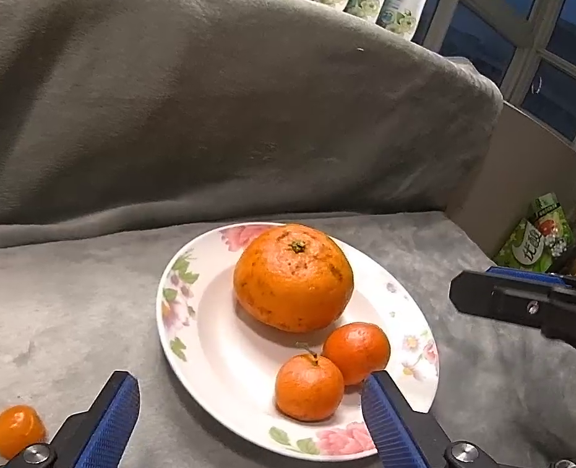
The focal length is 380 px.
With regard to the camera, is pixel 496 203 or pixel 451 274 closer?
pixel 451 274

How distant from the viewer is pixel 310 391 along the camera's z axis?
0.177 meters

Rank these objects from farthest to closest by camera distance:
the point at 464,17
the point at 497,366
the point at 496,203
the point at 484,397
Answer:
1. the point at 464,17
2. the point at 496,203
3. the point at 497,366
4. the point at 484,397

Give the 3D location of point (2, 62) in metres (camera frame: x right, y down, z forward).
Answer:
(-0.161, -0.108, 0.159)

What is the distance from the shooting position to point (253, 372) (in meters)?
0.207

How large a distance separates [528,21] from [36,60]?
209.3 centimetres

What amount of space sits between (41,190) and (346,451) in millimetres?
256

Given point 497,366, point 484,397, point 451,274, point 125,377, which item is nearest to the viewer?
point 125,377

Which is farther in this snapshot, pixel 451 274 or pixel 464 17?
pixel 464 17

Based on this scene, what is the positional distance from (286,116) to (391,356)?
20.0 centimetres

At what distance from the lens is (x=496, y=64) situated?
1.543 metres

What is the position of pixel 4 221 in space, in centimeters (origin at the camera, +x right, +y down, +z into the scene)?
(-21.1, -1.6, 22.7)

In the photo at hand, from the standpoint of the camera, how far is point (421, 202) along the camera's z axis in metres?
0.460

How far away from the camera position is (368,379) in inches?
4.44

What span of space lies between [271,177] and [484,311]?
9.22 inches

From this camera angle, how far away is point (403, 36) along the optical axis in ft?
1.643

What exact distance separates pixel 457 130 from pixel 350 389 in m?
0.342

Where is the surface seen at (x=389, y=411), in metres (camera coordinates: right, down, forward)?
(0.029, 0.047, 0.093)

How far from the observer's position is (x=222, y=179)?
12.46 inches

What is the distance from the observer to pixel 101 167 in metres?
0.243

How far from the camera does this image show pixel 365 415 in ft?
0.365

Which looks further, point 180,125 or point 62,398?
point 180,125

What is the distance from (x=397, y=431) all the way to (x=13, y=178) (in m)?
0.270
